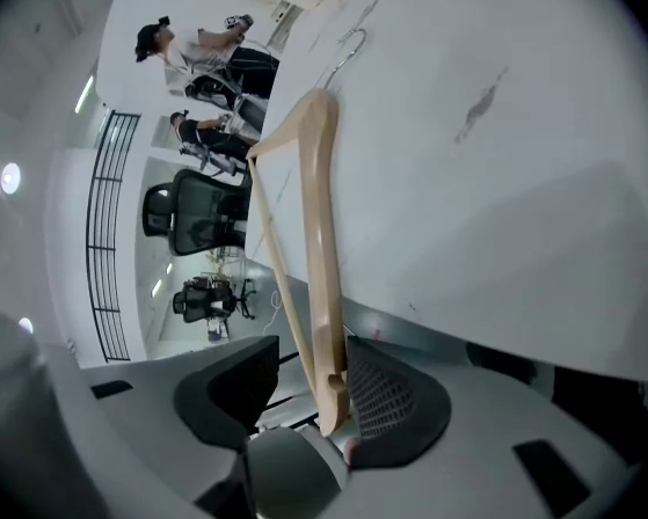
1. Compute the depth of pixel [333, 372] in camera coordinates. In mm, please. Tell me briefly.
105 millimetres from the camera.
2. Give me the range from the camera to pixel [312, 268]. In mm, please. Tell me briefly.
Somewhere near 118 millimetres.
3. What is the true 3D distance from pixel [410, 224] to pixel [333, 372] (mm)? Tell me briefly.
Around 100 millimetres.
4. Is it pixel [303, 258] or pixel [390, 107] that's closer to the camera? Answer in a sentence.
I'd say pixel [390, 107].
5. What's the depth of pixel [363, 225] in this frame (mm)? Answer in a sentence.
It's roughly 98 millimetres from the lens.
